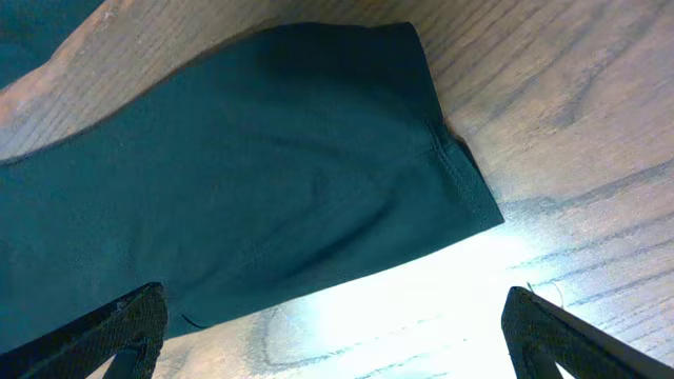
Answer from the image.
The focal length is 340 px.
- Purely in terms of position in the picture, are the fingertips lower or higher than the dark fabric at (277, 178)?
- lower
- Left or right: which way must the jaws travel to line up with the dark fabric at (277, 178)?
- left
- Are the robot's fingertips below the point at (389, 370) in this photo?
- no
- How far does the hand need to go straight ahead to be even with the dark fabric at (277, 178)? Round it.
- 10 cm
